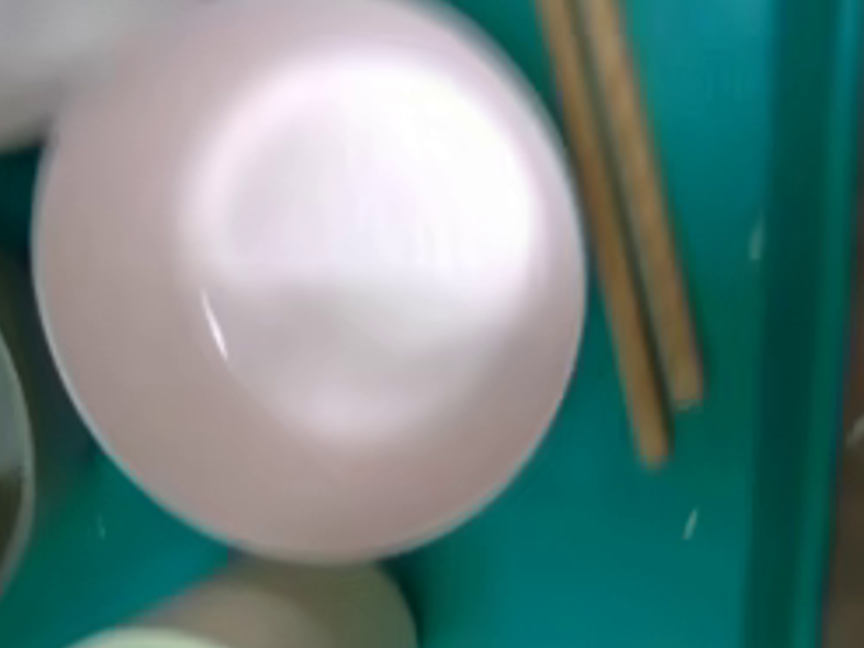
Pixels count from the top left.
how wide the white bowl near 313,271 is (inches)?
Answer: 4.7 inches
